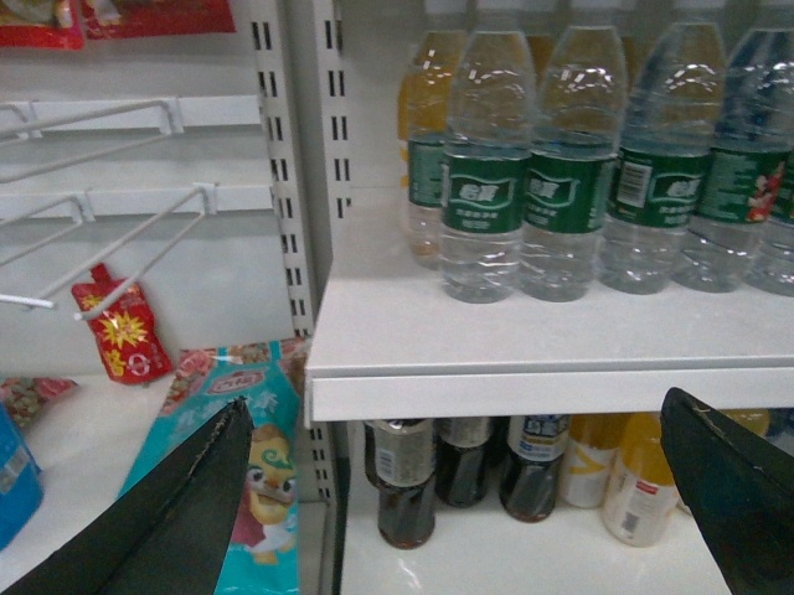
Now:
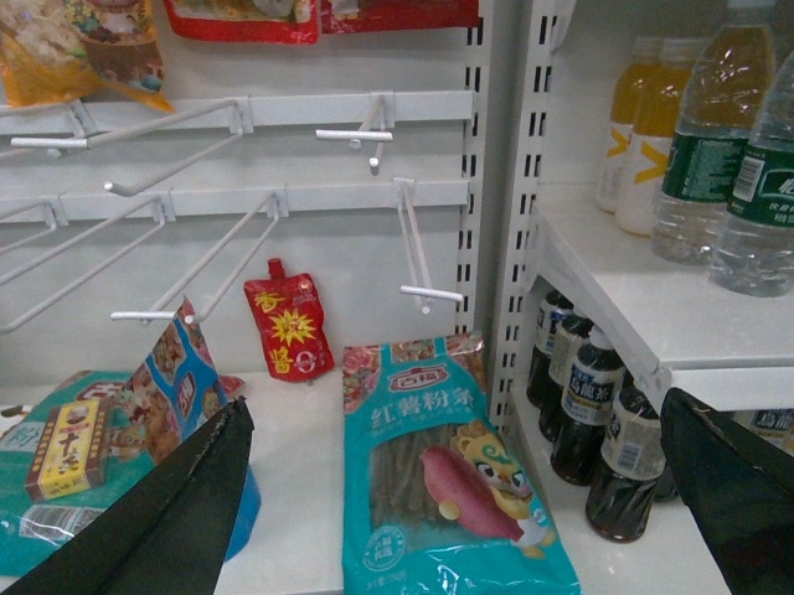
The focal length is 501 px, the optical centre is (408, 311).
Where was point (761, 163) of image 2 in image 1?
[446, 168]
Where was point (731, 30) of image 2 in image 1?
[435, 35]
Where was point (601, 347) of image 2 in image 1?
hidden
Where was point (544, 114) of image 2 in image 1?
[344, 118]
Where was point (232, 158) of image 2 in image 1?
[31, 162]
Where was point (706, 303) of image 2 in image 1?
[414, 309]
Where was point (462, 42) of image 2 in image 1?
[249, 47]
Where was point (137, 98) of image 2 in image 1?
out of view
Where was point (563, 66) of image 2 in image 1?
[355, 70]
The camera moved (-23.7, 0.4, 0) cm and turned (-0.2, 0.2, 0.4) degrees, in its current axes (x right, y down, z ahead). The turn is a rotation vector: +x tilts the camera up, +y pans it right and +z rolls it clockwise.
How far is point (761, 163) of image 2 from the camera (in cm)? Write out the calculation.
In image 1: (446, 168)
Lens distortion: small
With the camera's turn undone = (446, 168) rotated by (0.2, -0.2, -0.4) degrees = (443, 166)
Shift in x = 443 − 761 = -318 px
Pixels from centre = 443 − 408 = 35 px
Depth = (focal length × move right − pixels from centre × move ahead) / shift = (501 × (-23.7) − 35 × 0) / (-318) = (-11873.7 − 0) / (-318) = -11873.7 / (-318) = 37.3 cm
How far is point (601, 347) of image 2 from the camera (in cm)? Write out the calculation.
In image 1: hidden, so can't triangulate
Depth ≈ 53.0 cm
